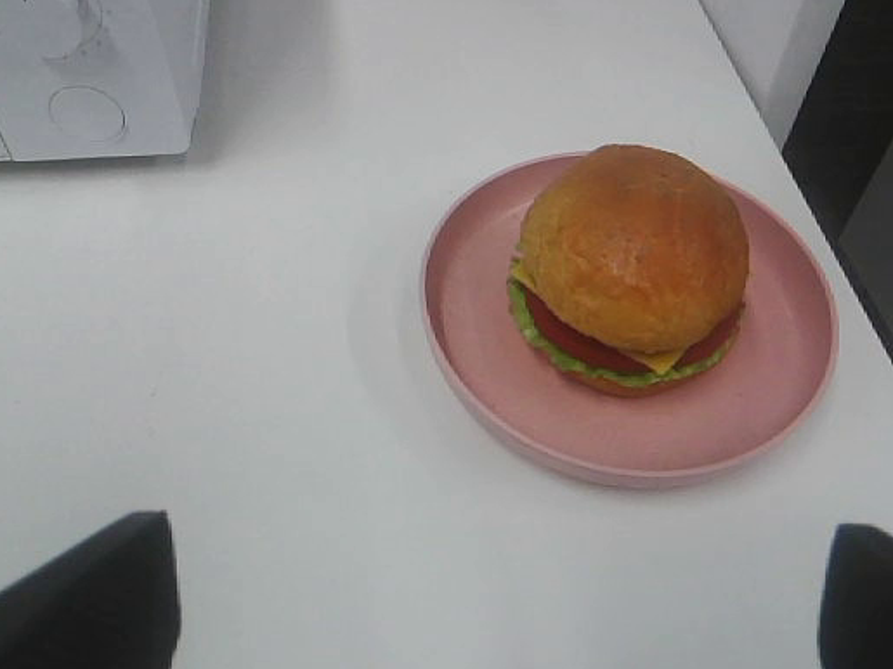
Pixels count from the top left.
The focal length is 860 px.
Prompt: fingertips to the burger at column 632, row 246 under 34 centimeters? Answer in JSON.
Response: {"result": true}

Prompt: How far forward of the tool tip is the plate at column 474, row 326, along the tool axis? (in cm) Answer in JSON.
Response: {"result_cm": 30.5}

Prompt: Relative to my fingertips, how far to the side is the plate at column 474, row 326? (in cm) Answer in JSON. Count right as positive.
Response: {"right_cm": -0.9}

